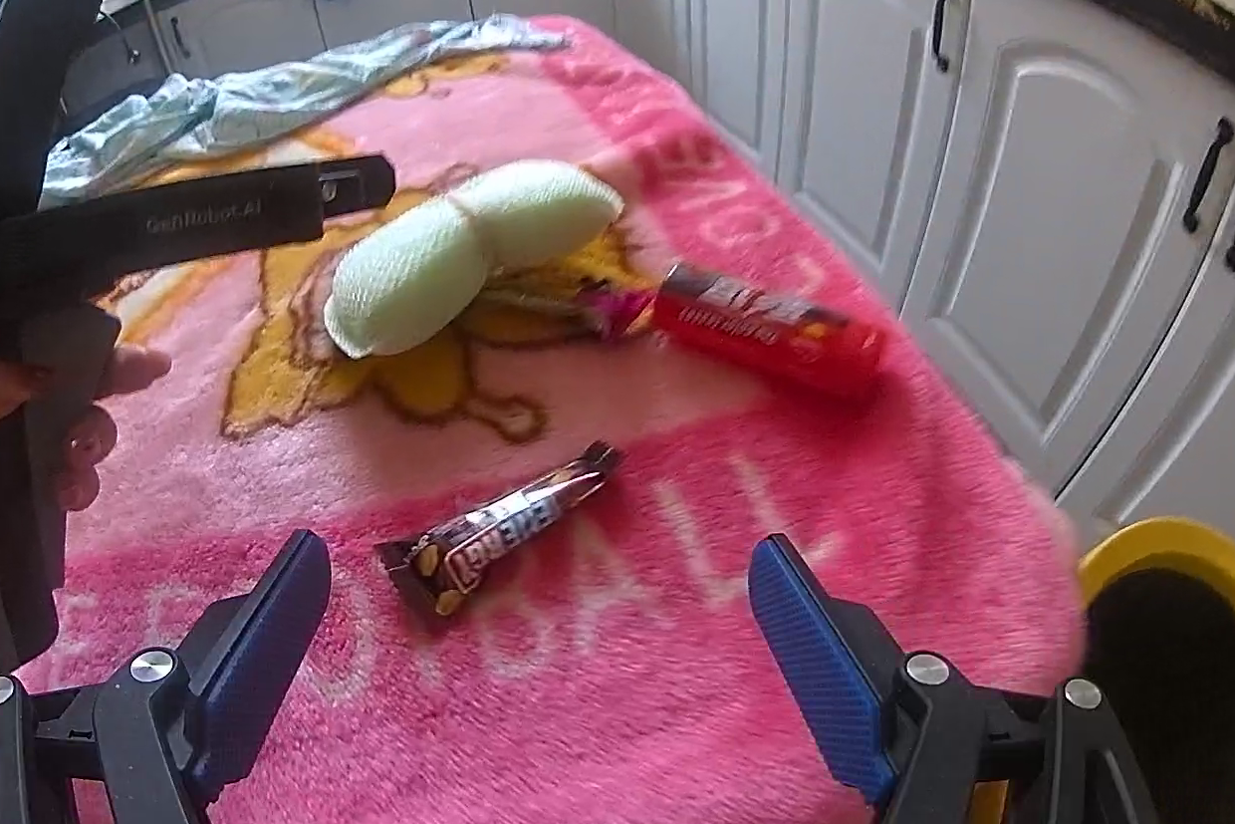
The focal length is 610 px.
Given the location of the green scrub sponge seen at [461, 255], the move that brings the red snack tube seen at [774, 329] there in camera terms is 4.5 inches left, 1.2 inches up and 1.0 inches forward.
For the brown candy-bar wrapper seen at [509, 528] to get to the red snack tube, it must be dragged across the image to the right.
In this shot, the vertical image direction of the brown candy-bar wrapper seen at [509, 528] with respect to the small pink wrapper seen at [605, 306] is down.
